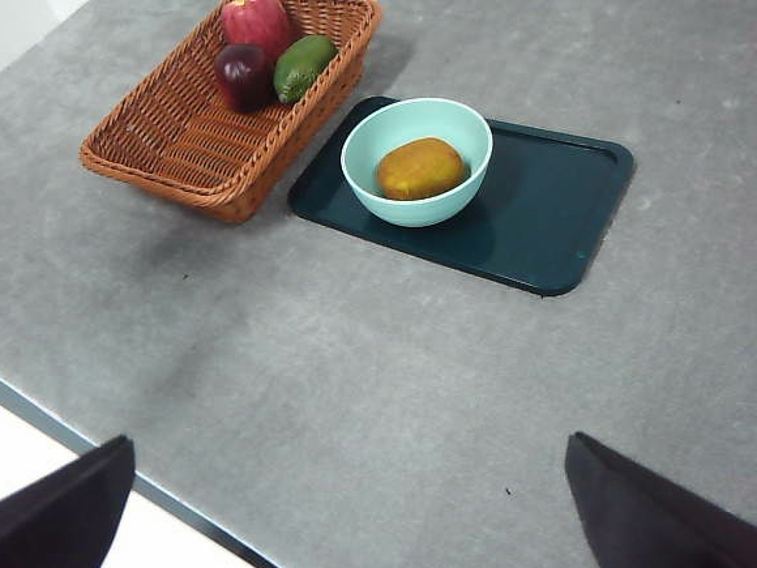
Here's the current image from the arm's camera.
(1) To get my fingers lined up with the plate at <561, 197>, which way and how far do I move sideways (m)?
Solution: Roughly 0.173 m to the right.
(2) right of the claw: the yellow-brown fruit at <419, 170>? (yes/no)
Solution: yes
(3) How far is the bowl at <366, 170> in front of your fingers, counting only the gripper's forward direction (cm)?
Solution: Looks like 40.1 cm.
